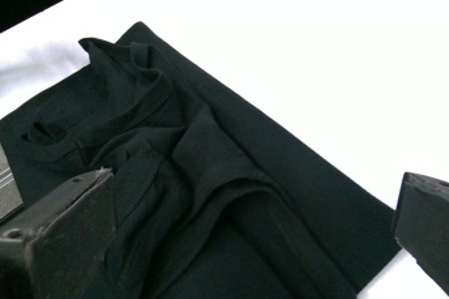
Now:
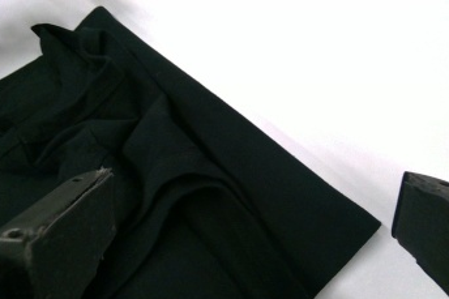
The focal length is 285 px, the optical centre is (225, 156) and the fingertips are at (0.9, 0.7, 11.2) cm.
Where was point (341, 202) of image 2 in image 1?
[378, 208]
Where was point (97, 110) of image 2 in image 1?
[147, 118]
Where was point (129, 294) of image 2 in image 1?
[181, 288]
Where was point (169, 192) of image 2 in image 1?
[221, 195]
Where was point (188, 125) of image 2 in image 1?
[231, 134]
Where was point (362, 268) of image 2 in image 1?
[402, 268]
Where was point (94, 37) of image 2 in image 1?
[143, 51]
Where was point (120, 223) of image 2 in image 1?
[174, 223]
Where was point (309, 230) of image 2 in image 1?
[351, 232]
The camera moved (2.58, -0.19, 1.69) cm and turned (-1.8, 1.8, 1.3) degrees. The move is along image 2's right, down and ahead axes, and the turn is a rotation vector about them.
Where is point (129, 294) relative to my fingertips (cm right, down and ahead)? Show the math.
Same point in image 1: (181, 288)
Lens distortion: small
Without the rotation = (181, 288) rotated by (1.8, -1.8, -1.3) degrees = (175, 279)
Parallax in x = 175 - 129 = 46 px
Pixels from centre = 175 - 225 = -50 px
Depth = (focal length · move right - pixels from centre · move ahead) / parallax = (285 · 2.58 - (-50) · 1.69) / 46 = (735.3 - (-84.5)) / 46 = 819.8 / 46 = 17.8 cm
Right of the camera = (x - centre x) · depth / focal length = (129 - 225) · 17.8 / 285 = -6.0 cm
Down from the camera = (y - centre y) · depth / focal length = (294 - 156) · 17.8 / 285 = 8.6 cm
Offset = (right, down, depth) - fingertips = (-6.0, 8.6, 17.8) - (0.9, 0.7, 11.2) = (-6.9, 7.9, 6.6) cm
Between the fingers? no
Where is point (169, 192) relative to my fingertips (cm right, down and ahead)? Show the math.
Same point in image 1: (221, 195)
Lens distortion: small
Without the rotation = (221, 195) rotated by (1.8, -1.8, -1.3) degrees = (213, 186)
Parallax in x = 213 - 169 = 44 px
Pixels from centre = 213 - 225 = -12 px
Depth = (focal length · move right - pixels from centre · move ahead) / parallax = (285 · 2.58 - (-12) · 1.69) / 44 = (735.3 - (-20.28)) / 44 = 755.58 / 44 = 17.2 cm
Right of the camera = (x - centre x) · depth / focal length = (169 - 225) · 17.2 / 285 = -3.4 cm
Down from the camera = (y - centre y) · depth / focal length = (192 - 156) · 17.2 / 285 = 2.2 cm
Offset = (right, down, depth) - fingertips = (-3.4, 2.2, 17.2) - (0.9, 0.7, 11.2) = (-4.3, 1.5, 6.0) cm
Between the fingers? no
